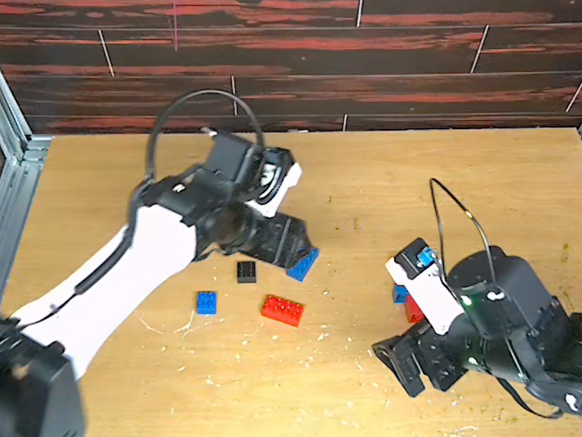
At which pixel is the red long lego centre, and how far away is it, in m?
(276, 308), 0.967 m
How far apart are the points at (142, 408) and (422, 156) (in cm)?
70.7
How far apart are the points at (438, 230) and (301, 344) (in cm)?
43.0
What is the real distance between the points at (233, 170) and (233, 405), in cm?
41.1
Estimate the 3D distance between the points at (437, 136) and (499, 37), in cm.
25.7
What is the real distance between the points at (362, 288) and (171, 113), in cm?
46.4
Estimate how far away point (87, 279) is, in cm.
50.8
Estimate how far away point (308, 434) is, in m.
0.87
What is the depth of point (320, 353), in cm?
93.5
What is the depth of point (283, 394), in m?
0.90
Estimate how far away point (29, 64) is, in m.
1.11
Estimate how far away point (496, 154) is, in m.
1.21
